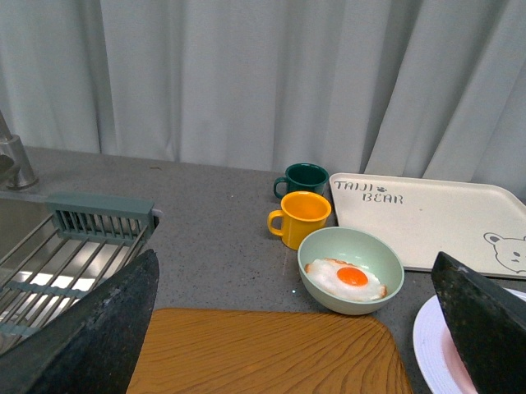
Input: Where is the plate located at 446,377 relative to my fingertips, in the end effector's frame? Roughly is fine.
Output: Right: 18 centimetres / down: 25 centimetres / forward: 12 centimetres.
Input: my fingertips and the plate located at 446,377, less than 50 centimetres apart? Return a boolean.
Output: True
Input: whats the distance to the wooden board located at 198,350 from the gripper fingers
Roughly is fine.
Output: Around 30 centimetres.
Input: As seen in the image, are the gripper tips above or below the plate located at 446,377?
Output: Above.
